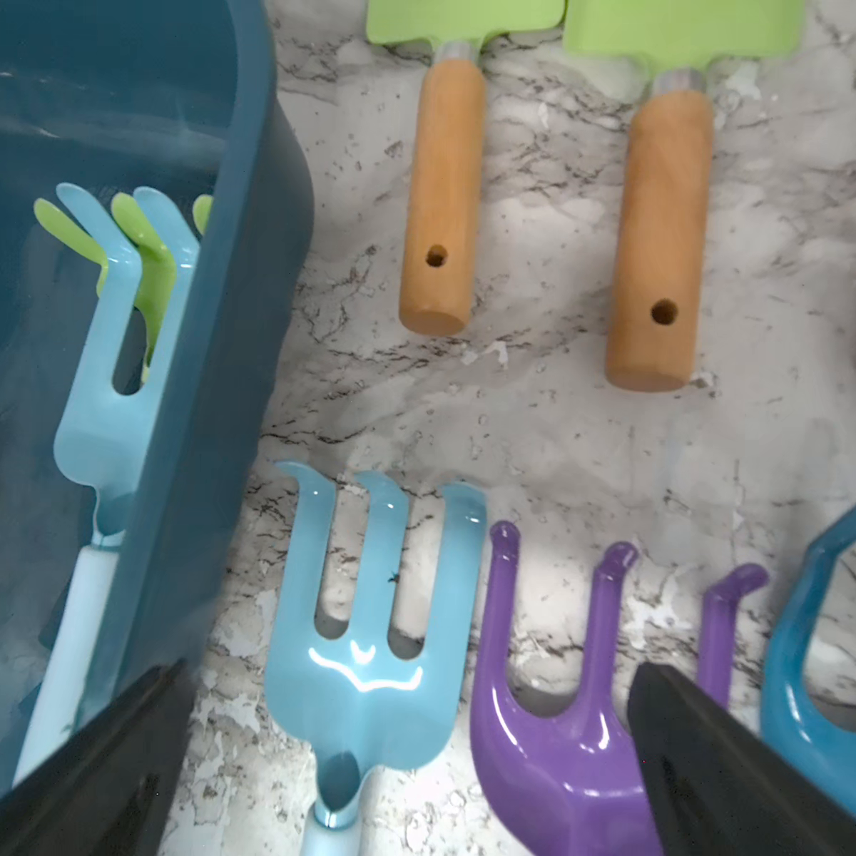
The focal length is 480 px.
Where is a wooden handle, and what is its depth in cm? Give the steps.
Pixel: (448, 150)
Opposite edges: (433, 334), (457, 59)
Span in the image = √((457 − 433)² + (334 − 59)²) = 276 px
Real span ≈ 8.3 cm
Depth = focal length × real span / span in the image = 480 × 8.3 / 276 = 14.4 cm
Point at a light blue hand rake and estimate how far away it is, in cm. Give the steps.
Pixel: (372, 705)
Opposite edges: (268, 656), (463, 669)
Span in the image = √((463 − 268)² + (669 − 656)²) = 195 px
Real span ≈ 6.5 cm
Depth = focal length × real span / span in the image = 480 × 6.5 / 195 = 16.0 cm
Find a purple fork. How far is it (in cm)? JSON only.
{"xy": [558, 768], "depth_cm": 14.1}
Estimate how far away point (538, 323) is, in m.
0.161
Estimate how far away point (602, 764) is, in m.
0.139
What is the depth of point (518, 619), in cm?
15.4
